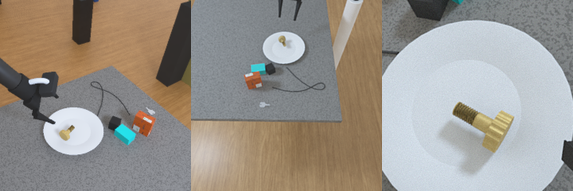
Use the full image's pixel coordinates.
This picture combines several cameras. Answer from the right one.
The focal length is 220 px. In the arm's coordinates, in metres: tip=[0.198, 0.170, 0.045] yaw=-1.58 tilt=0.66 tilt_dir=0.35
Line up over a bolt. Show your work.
Bolt: at (485, 123)
Spot straight below the gripper: (489, 163)
Error right in the image ≈ 0.001 m
Error up in the image ≈ 0.033 m
Image right, in the arm's axes = (cos(yaw), sin(yaw)) = (cos(-1.58), sin(-1.58)) = (-0.009, -1.000)
Image up, in the arm's axes = (-sin(yaw), cos(yaw)) = (1.000, -0.009)
Move = error right · image right + error up · image up = 0.001 · (-0.009, -1.000) + 0.033 · (1.000, -0.009) = (0.033, -0.001) m
Target = tip + move = (0.198, 0.170) + (0.033, -0.001) = (0.231, 0.169) m
Distance to move = √(0.033² + (-0.001)²) = 0.033 m
Lined up already (within 0.02 m)? 0.033 ≥ 0.02, so no
